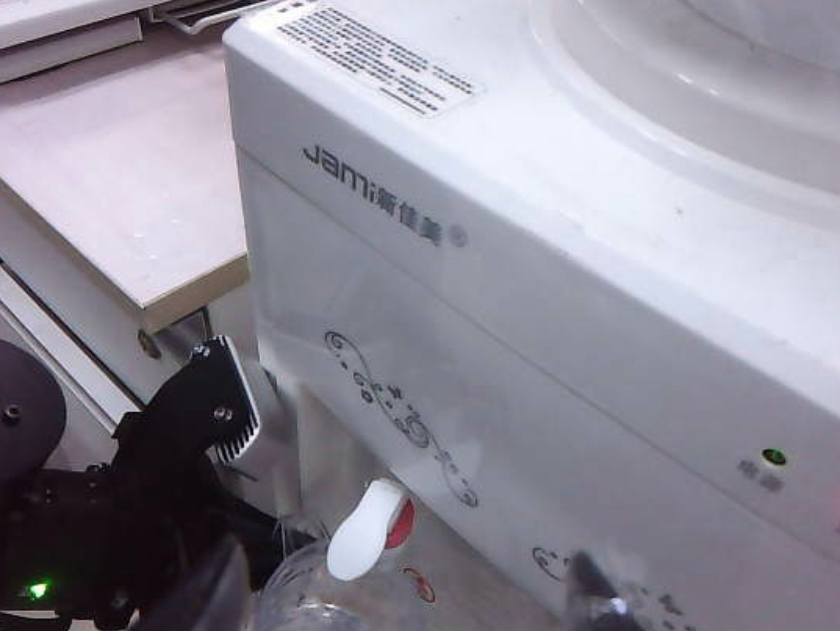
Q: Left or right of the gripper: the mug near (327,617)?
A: left
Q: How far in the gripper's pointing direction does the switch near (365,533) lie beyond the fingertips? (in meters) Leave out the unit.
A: 0.13
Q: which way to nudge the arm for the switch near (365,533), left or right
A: left
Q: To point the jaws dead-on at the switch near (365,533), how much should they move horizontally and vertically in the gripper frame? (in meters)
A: 0.03 left, 0.15 down
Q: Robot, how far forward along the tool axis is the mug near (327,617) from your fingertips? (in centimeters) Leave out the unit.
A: 12
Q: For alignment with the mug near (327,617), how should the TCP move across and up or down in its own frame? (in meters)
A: 0.05 left, 0.19 down
